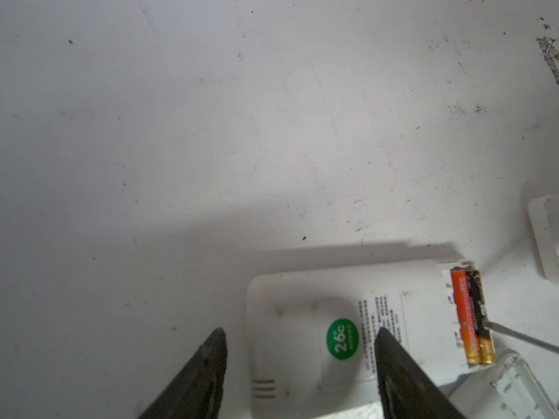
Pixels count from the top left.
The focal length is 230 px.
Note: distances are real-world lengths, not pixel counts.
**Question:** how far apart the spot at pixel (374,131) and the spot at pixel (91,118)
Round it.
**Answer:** roughly 15 cm

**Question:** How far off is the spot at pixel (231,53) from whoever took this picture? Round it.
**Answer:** roughly 14 cm

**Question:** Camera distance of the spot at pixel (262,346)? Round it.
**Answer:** roughly 10 cm

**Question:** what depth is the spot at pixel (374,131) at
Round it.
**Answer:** roughly 14 cm

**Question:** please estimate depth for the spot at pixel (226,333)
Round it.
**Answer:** roughly 11 cm

